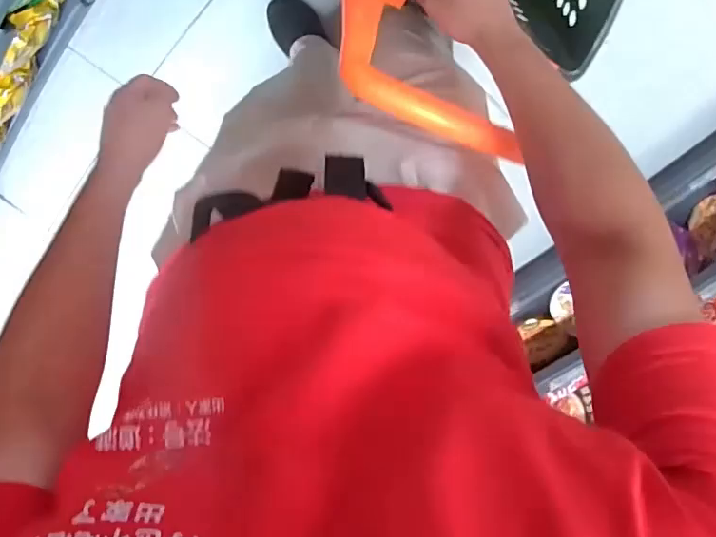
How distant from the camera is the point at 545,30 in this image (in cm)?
72.9

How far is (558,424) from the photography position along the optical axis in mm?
255

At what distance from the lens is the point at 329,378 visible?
29.2 centimetres

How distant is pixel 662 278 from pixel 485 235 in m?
0.21

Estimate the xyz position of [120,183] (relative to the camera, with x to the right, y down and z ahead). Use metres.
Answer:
(-0.200, -0.073, 0.462)

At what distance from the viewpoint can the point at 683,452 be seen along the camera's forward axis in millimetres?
223

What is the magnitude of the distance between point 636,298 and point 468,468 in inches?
6.95

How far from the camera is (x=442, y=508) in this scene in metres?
0.21

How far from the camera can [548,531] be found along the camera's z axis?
0.20 meters

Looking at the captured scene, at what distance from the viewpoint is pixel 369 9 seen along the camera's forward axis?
0.57 meters

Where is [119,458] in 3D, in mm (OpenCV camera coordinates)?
(-125, 100, 278)

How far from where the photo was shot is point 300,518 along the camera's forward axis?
213mm

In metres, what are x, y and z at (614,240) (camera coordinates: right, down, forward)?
(0.170, -0.019, 0.362)

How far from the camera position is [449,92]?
58.3cm
